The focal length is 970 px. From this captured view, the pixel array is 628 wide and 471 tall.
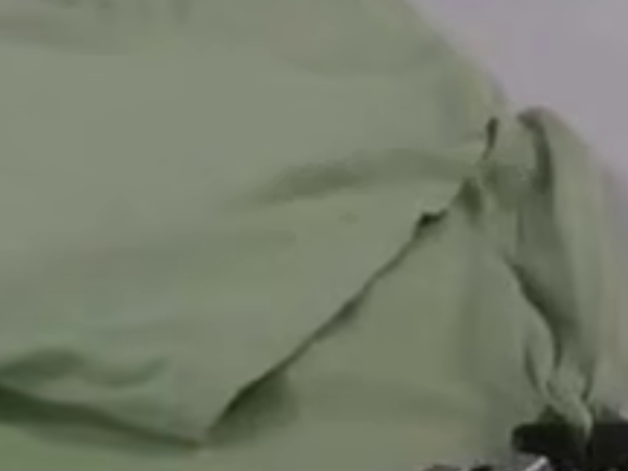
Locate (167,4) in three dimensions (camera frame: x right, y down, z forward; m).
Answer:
(-0.064, -0.107, 0.476)

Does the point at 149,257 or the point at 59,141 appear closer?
the point at 149,257

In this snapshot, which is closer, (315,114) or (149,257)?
(149,257)

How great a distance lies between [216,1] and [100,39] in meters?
0.063

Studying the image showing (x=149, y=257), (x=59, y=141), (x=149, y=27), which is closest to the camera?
(x=149, y=257)

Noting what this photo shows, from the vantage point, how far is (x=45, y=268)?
30.6cm

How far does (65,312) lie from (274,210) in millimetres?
74

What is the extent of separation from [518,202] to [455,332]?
68 mm

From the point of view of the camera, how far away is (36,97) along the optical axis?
40.0 centimetres

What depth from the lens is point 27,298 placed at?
29.4 cm

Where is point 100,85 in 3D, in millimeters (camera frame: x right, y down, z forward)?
(-79, -58, 406)

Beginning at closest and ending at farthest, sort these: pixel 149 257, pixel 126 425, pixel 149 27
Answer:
pixel 126 425
pixel 149 257
pixel 149 27

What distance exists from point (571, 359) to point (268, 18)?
0.258m

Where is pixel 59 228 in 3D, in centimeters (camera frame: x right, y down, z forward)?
(-7.5, -0.2, 32.4)

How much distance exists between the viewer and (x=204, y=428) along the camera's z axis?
0.253 meters

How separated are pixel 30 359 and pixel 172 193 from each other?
0.088 m

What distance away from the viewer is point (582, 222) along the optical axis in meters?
0.301

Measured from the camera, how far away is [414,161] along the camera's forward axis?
1.133 feet

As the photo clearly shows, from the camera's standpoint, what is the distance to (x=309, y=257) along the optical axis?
31.0 cm

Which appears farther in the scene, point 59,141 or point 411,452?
point 59,141

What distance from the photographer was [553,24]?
1.647 ft

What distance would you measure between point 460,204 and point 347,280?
0.189ft

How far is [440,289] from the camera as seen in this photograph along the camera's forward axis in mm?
298
